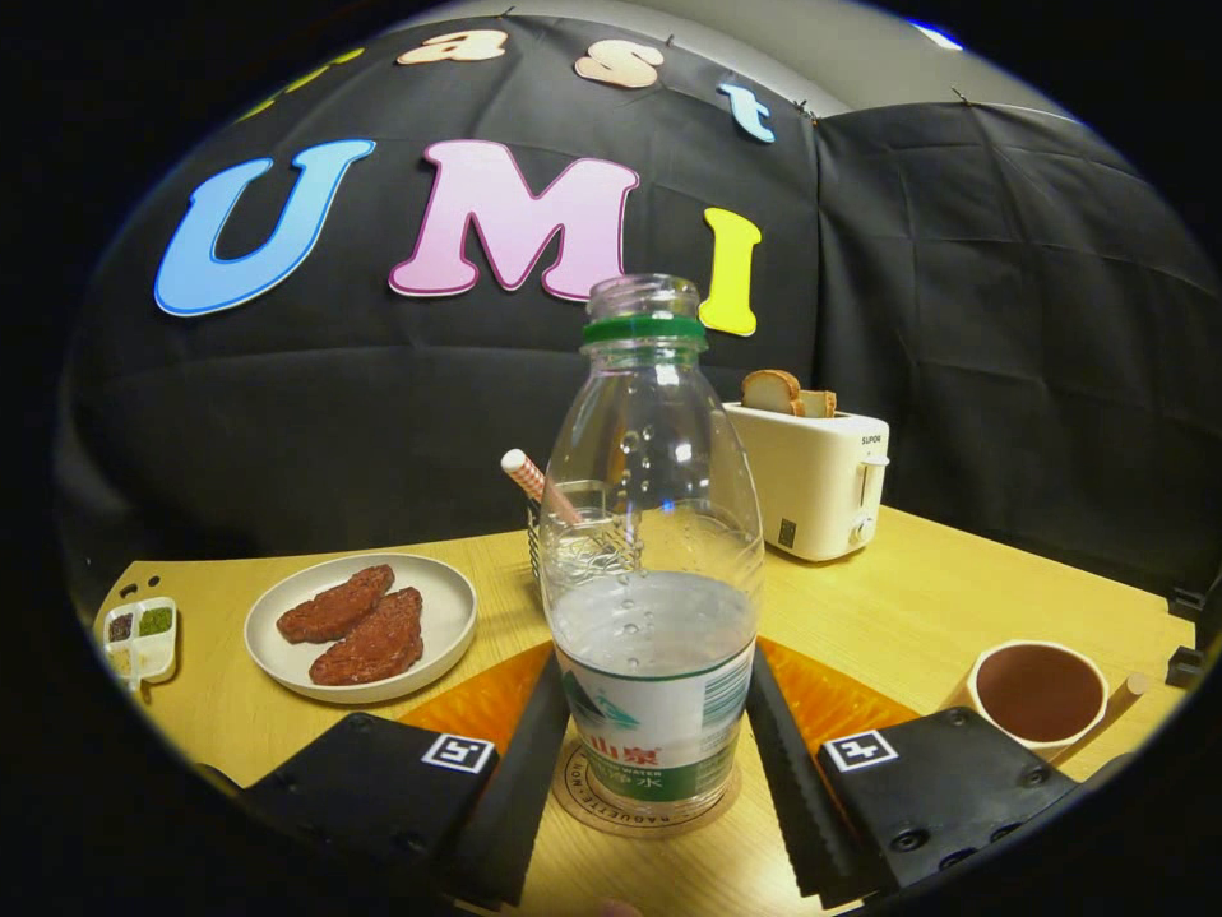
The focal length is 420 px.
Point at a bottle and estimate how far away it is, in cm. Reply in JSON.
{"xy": [651, 523], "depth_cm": 9.1}
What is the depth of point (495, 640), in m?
0.265
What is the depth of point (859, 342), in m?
0.942
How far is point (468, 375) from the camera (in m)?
0.455
